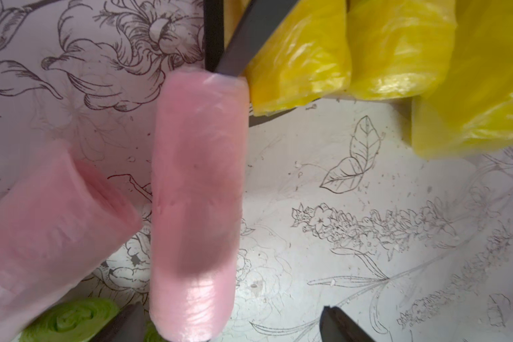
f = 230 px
Taking the top-left corner as the origin, which would have the maximum y pixel coordinate, the pink roll located at (203,101) or the green roll located at (51,340)?
Options: the green roll | the pink roll
-> the green roll
Which side of the green roll located at (51,340), left or right from the camera's view, is farther from the pink roll located at (203,101) for a hand to reach in?
Options: right | left
-> left
In 'from the camera, the pink roll located at (203,101) is on the ___ of the green roll located at (51,340)', which option is incorrect, left or right?
Options: right | left
-> left
